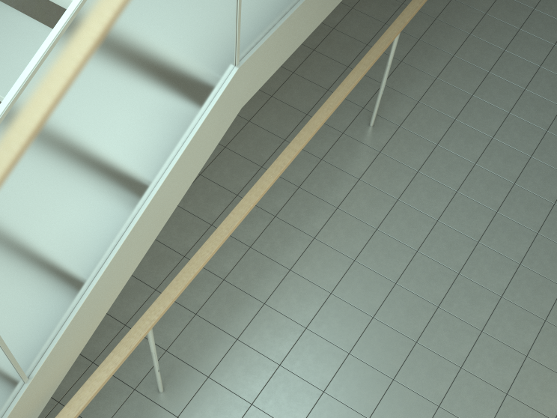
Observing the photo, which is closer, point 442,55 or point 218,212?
point 218,212

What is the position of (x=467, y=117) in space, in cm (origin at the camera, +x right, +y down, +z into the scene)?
(147, -67, 541)

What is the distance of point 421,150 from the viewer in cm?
515

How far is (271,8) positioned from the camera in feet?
10.1

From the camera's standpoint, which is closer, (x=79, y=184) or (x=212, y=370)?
(x=79, y=184)

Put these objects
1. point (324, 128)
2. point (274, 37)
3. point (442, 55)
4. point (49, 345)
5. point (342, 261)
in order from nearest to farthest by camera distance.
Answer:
point (49, 345) < point (274, 37) < point (342, 261) < point (324, 128) < point (442, 55)

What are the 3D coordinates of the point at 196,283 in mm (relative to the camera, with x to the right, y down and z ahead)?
(-543, 483, 4227)

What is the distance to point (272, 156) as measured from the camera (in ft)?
16.3

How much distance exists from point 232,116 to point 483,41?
3549 millimetres

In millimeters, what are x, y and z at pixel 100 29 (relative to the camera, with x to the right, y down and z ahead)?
(-536, -518, 2099)

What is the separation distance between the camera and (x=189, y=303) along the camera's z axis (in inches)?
162

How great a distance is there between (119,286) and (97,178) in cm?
65

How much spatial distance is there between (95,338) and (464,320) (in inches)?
94.8

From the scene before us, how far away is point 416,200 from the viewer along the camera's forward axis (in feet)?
15.9

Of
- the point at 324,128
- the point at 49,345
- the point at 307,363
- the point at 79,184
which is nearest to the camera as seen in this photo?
the point at 79,184

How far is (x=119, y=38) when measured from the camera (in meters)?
2.20

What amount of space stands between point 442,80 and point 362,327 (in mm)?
2442

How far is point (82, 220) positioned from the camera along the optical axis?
2.42 metres

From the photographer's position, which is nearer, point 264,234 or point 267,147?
point 264,234

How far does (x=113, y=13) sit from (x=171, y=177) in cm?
87

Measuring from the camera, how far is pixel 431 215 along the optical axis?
15.6ft

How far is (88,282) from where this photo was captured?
264 centimetres

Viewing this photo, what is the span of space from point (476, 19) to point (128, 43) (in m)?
4.60
